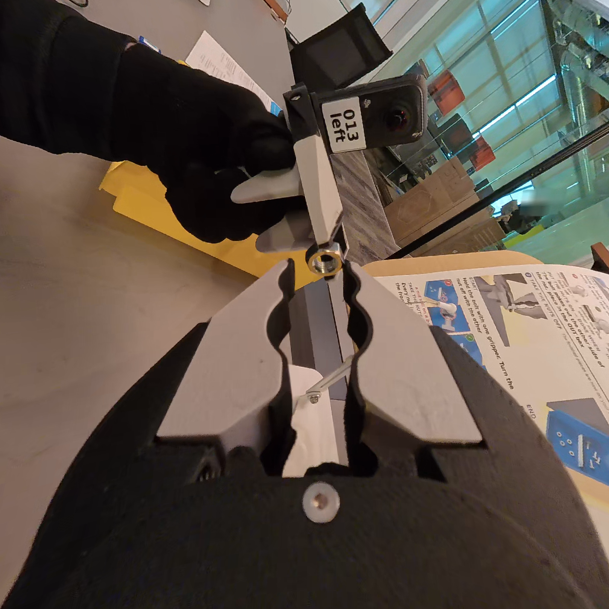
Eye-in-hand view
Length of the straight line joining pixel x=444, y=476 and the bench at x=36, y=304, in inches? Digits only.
12.7
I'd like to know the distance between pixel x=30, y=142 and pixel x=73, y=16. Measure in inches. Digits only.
3.6
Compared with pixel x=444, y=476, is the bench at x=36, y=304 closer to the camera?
no
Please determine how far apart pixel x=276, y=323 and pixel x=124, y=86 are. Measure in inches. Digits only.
8.4
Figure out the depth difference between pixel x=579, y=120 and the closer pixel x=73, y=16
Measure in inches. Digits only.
159.7
